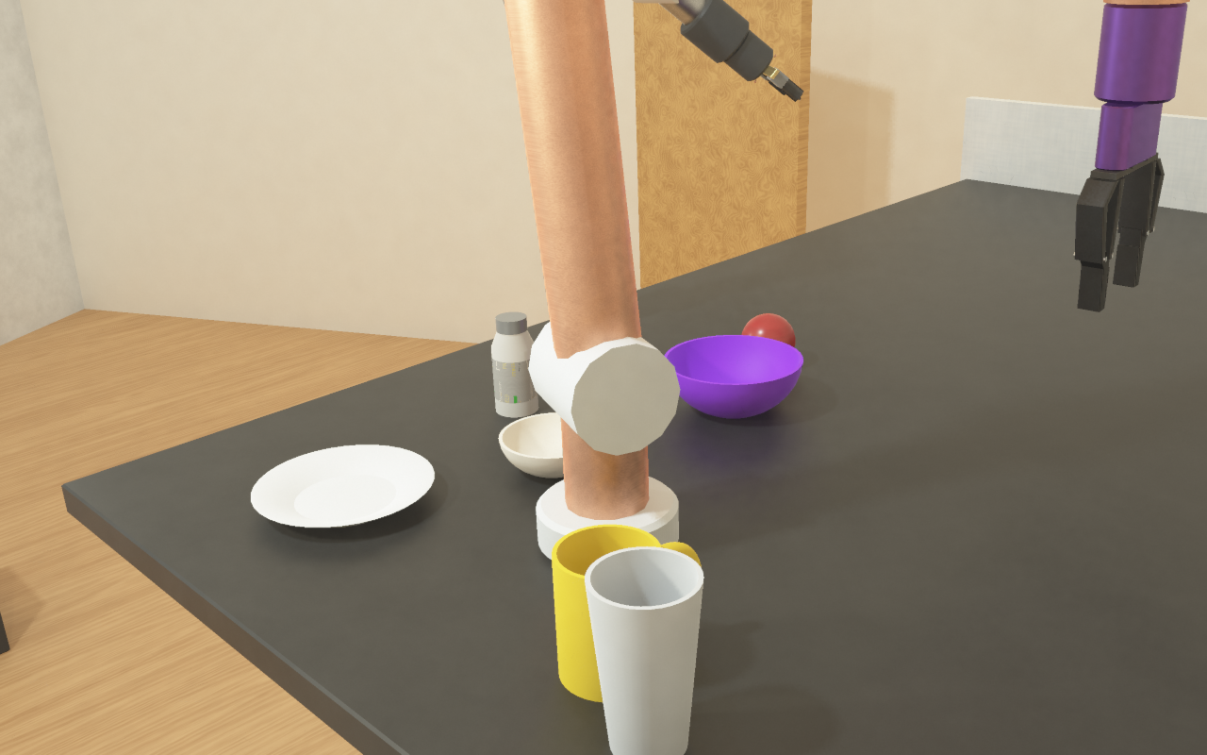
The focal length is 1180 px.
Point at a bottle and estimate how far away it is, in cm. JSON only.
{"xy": [513, 366], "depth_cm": 112.4}
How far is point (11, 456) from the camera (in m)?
3.067
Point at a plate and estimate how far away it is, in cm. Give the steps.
Pixel: (342, 486)
Opposite edges: (251, 499), (434, 473)
Size in pixels = sqrt((434 - 251)**2 + (499 - 473)**2) = 185 px
Real size ~ 15.0 cm
Depth = focal length * real size / size in pixels = 1180 * 15.0 / 185 = 95.7 cm
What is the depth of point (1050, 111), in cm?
188.4
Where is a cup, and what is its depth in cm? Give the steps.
Pixel: (646, 645)
Opposite edges: (595, 650), (696, 650)
Size in pixels = 696 - 595 = 101 px
Real size ~ 5.5 cm
Depth = focal length * real size / size in pixels = 1180 * 5.5 / 101 = 64.3 cm
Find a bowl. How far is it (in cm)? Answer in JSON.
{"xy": [735, 367], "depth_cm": 118.9}
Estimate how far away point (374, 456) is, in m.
1.043
